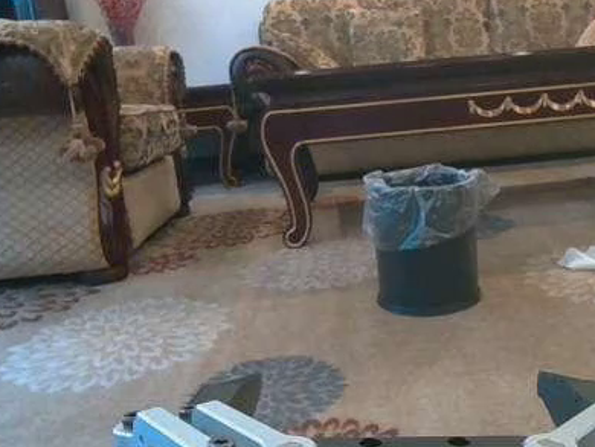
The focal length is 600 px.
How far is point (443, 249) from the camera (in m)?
1.190
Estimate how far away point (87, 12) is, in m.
3.524
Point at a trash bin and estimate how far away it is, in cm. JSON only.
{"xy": [423, 209], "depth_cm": 116.2}
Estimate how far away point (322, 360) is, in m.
1.075
